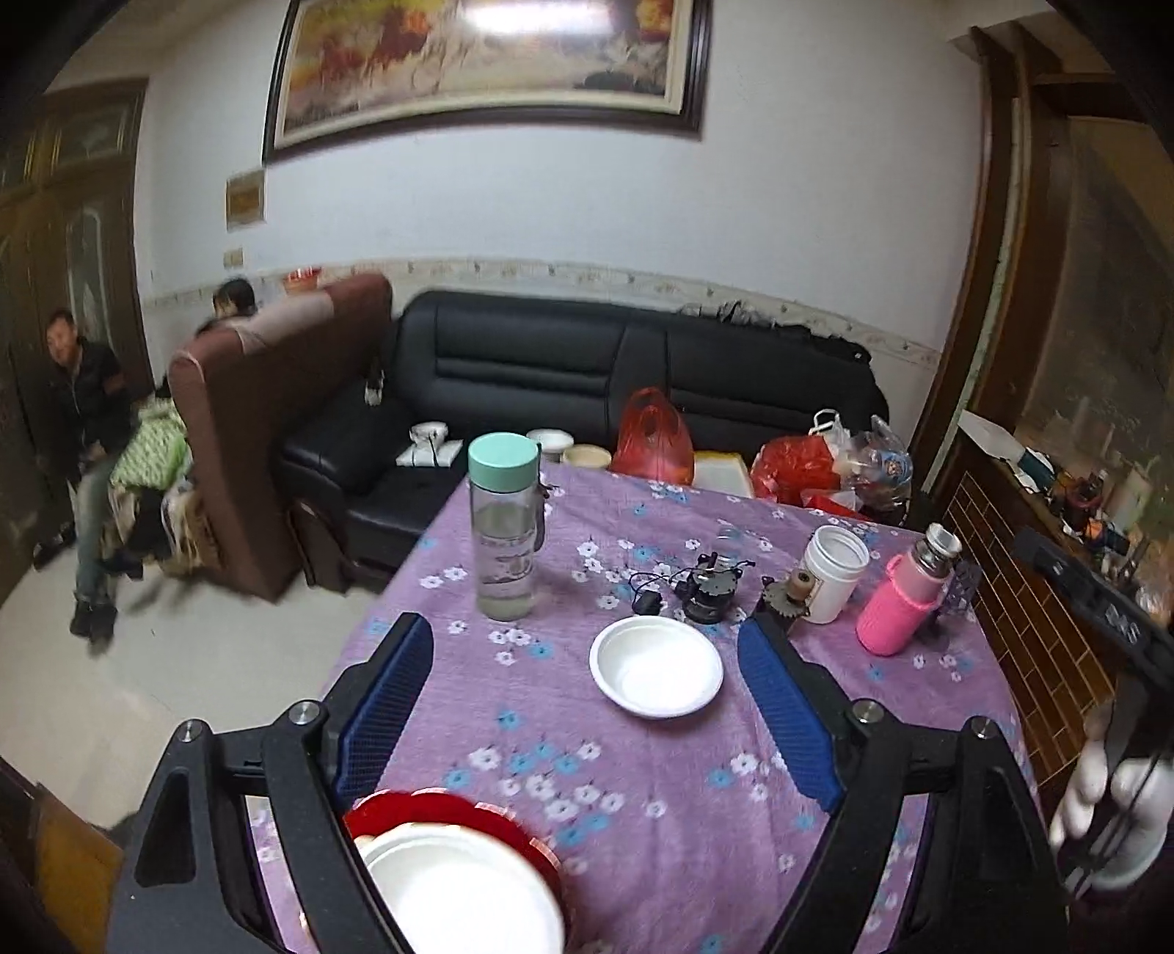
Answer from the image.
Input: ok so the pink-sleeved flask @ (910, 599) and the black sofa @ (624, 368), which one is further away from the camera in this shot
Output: The black sofa is the more distant one.
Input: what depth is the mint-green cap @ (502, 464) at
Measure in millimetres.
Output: Close to 390 millimetres.
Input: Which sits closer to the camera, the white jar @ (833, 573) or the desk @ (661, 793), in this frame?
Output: I'd say the desk.
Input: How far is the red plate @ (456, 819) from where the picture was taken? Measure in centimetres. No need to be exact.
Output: Maybe 27 centimetres.
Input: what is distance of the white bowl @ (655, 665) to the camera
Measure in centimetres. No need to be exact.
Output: Roughly 46 centimetres.
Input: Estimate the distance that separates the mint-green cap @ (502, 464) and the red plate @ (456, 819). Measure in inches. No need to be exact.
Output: I'd say 12 inches.
